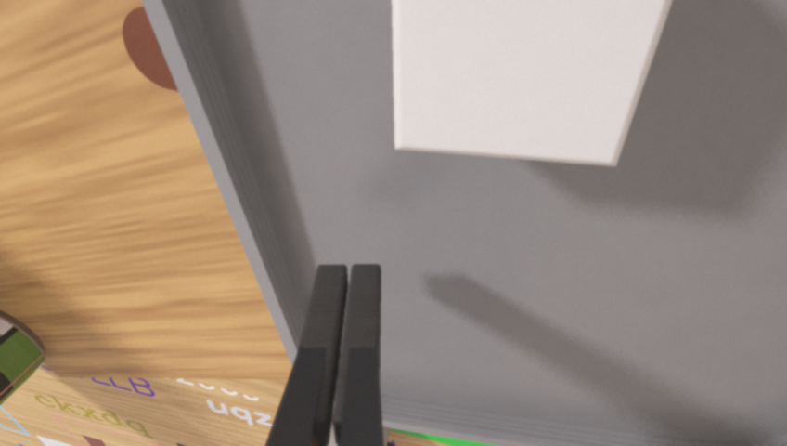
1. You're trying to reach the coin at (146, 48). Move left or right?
left
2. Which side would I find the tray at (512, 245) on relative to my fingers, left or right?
right
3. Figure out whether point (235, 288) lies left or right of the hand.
left
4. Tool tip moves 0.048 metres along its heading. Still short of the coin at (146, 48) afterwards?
No.
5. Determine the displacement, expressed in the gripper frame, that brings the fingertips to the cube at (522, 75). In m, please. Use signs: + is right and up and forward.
0.029, 0.057, -0.028
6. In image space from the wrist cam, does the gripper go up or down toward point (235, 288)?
down
